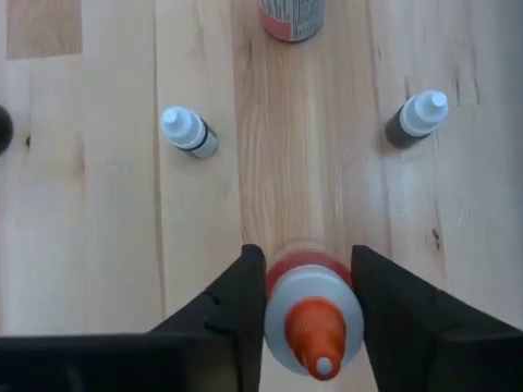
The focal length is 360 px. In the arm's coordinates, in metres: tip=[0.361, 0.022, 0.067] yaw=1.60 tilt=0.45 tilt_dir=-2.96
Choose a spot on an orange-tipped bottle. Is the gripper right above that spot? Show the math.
Orange-tipped bottle: pixel (314, 317)
Going straight down, the gripper lands at: (309, 258)
Gap right in the image: about 0.001 m
Gap up in the image: about -0.011 m
Image right, in the arm's axes = (cos(yaw), sin(yaw)) = (cos(1.60), sin(1.60)) = (-0.029, 1.000)
Image up, in the arm's axes = (-sin(yaw), cos(yaw)) = (-1.000, -0.029)
Move = gap right * image right + gap up * image up = 0.001 * (-0.029, 1.000) + (-0.011) * (-1.000, -0.029) = (0.011, 0.001) m
Goal = tip + move = (0.361, 0.022) + (0.011, 0.001) = (0.372, 0.023) m
Distance to move = sqrt(0.011^2 + 0.001^2) = 0.011 m
Lined up (within 0.02 m)? 0.011 < 0.02, so yes
